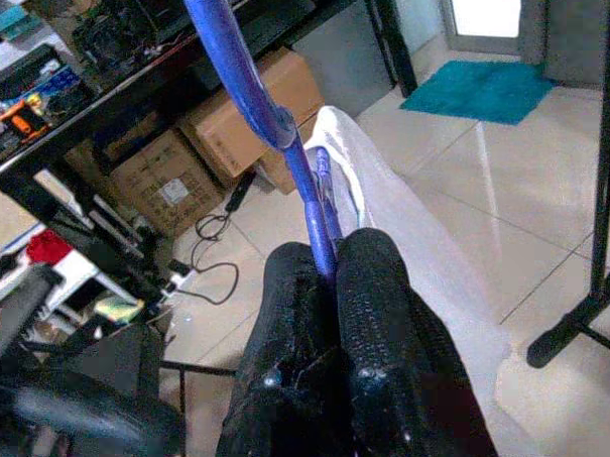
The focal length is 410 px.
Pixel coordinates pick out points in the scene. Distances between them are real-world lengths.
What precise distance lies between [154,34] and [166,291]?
0.87 m

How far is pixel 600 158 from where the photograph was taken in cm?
65.5

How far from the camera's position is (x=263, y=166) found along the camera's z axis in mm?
1595

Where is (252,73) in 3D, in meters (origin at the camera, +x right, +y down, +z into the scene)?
(-0.008, -0.024, 0.063)

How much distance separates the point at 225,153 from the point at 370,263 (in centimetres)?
142.7

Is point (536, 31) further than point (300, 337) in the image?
Yes

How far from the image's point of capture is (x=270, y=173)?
61.81 inches

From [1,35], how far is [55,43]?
0.16m

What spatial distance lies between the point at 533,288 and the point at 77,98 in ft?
4.33

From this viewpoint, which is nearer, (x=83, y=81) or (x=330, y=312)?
(x=330, y=312)

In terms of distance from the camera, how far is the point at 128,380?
82.7cm

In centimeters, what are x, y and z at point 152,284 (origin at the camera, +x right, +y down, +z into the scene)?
(-56.5, 21.1, 153.3)

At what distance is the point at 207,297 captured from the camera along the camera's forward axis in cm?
144.1

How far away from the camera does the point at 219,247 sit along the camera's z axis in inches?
62.87

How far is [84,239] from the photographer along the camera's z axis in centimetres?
138.7

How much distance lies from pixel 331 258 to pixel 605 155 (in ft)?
2.42

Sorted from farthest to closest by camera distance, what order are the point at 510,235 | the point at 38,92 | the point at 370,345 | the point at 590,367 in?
the point at 38,92 > the point at 510,235 > the point at 590,367 > the point at 370,345

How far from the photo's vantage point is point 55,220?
51.06 inches

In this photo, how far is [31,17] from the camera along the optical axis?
1.44 m

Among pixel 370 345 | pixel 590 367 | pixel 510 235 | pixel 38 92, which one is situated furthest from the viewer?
pixel 38 92

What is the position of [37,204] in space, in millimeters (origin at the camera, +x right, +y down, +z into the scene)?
(-813, -74, 1251)

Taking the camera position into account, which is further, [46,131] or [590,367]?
[46,131]

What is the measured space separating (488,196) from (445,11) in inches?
36.19
